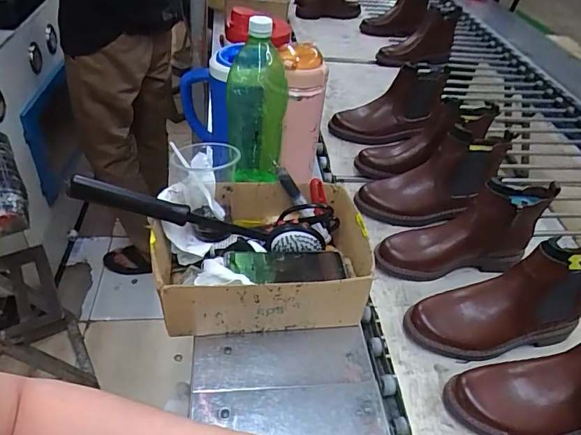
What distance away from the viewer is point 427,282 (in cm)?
74.6

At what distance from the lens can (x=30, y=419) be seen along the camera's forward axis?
30.1 cm

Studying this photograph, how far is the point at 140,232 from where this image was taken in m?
1.587

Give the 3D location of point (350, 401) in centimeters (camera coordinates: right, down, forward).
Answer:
(7.3, 22.4, 54.5)

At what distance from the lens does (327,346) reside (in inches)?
23.78

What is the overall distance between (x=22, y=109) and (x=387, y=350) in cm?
109.1

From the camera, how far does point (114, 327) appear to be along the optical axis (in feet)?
4.671

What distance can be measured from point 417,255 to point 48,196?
112.8cm

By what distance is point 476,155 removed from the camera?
2.612 feet

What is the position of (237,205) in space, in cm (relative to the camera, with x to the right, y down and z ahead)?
(-8.3, -1.9, 70.2)

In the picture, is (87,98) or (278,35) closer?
(278,35)

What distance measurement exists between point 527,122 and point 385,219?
658 mm

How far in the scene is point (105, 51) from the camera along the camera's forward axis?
1.173m

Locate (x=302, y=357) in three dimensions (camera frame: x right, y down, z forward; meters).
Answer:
(0.015, 0.185, 0.590)

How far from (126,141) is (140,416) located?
3.781ft

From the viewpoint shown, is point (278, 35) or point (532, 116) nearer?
point (278, 35)

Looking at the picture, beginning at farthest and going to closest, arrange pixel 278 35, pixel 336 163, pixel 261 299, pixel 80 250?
pixel 80 250 > pixel 336 163 > pixel 278 35 > pixel 261 299

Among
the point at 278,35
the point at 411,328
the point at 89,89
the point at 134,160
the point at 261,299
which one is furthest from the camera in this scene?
the point at 134,160

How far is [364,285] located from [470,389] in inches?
7.34

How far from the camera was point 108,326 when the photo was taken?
1.421 m

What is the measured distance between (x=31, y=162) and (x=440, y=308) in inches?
45.59

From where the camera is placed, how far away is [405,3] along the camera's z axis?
158.7 cm

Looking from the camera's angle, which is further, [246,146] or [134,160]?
[134,160]
